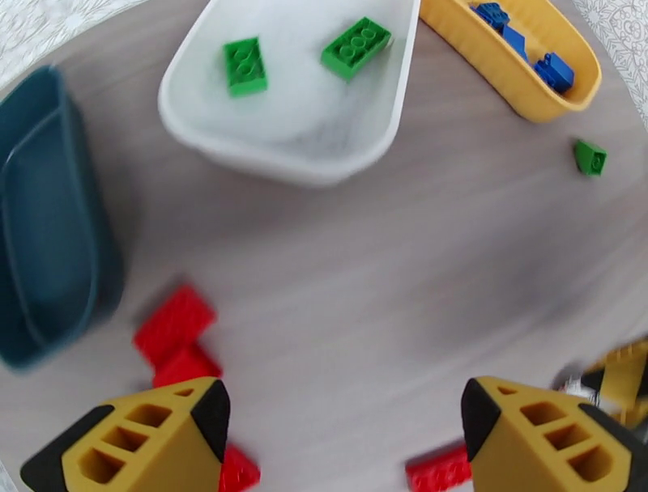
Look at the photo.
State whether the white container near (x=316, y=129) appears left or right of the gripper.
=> Left.
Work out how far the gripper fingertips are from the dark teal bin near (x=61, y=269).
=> ~25.9cm.
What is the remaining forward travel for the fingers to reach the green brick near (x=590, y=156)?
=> ~23.2cm.
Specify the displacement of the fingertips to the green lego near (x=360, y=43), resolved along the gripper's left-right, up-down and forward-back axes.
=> 2.2cm to the right / 11.5cm up / 24.5cm forward.
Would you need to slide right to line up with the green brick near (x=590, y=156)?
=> Yep.
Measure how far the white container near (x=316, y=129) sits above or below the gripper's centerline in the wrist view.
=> 4.1cm up.
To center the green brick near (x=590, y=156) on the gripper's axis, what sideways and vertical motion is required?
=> 28.1cm to the right / 3.5cm up.
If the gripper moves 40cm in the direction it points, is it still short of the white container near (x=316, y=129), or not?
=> Nope.
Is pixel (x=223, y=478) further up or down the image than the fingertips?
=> Down.
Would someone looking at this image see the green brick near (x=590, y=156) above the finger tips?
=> Yep.
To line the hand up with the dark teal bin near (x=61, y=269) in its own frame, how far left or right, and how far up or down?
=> 22.8cm to the left / 3.4cm down.
